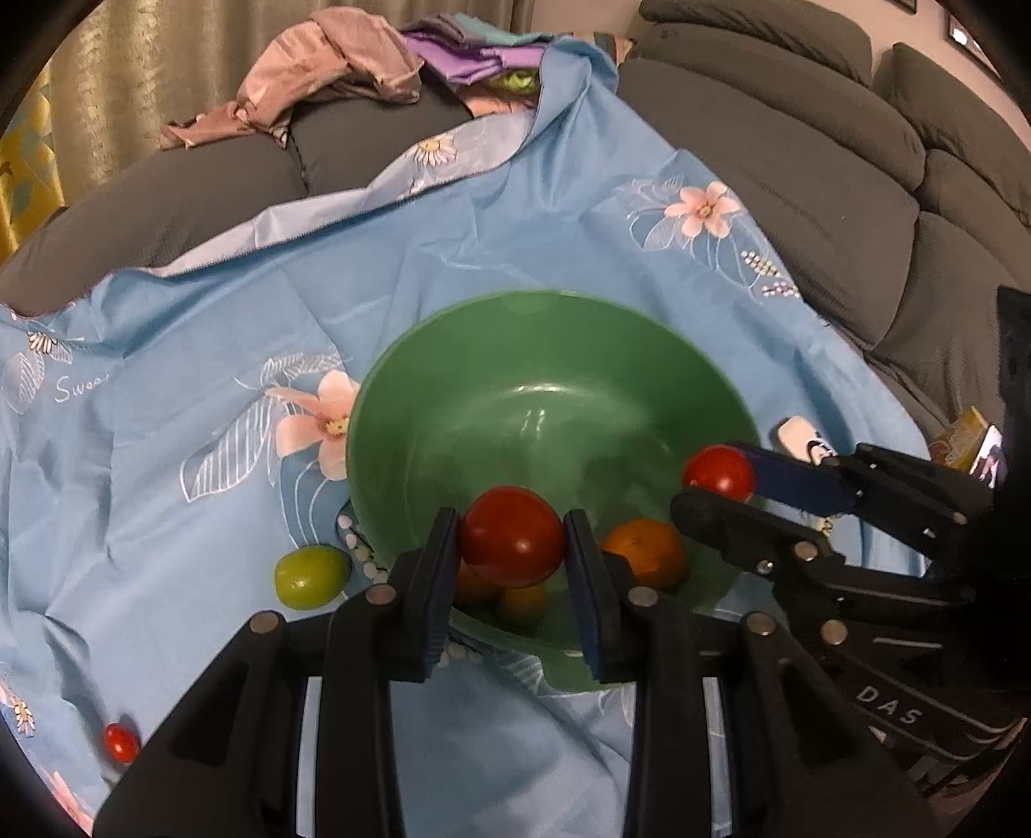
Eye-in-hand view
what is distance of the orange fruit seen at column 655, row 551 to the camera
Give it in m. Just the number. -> 0.178
